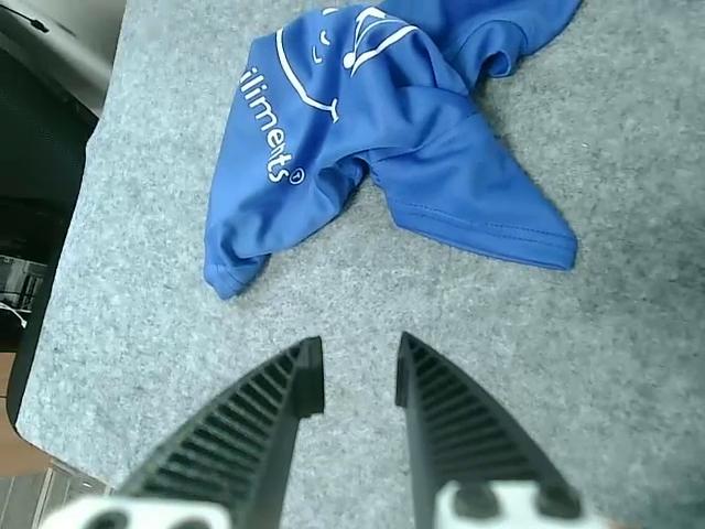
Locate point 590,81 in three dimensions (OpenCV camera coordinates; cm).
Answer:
(13.8, -10.6, 28.6)

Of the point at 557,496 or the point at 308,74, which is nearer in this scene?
the point at 557,496

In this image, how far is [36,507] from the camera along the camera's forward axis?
140.3 cm

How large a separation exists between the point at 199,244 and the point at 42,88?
1.039 ft

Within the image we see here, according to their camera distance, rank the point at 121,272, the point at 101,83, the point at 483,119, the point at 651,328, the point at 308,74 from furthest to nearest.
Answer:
the point at 101,83, the point at 121,272, the point at 308,74, the point at 483,119, the point at 651,328

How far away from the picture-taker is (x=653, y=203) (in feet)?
0.854

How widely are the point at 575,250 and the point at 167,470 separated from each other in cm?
24.2

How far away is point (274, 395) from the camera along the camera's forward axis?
4.30 inches

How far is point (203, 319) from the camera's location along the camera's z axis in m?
0.375

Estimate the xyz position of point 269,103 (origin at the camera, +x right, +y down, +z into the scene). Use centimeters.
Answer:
(-5.6, -11.3, 34.5)

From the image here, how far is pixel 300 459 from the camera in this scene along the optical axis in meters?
0.318

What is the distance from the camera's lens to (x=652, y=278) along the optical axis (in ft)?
0.833

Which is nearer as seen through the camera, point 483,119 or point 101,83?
point 483,119

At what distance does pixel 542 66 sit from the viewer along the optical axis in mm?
300

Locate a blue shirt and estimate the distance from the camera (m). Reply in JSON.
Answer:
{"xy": [375, 122], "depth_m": 0.277}

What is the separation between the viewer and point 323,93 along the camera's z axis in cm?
33.1

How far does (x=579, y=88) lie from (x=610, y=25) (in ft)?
0.133

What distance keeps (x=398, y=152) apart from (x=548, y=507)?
9.32 inches
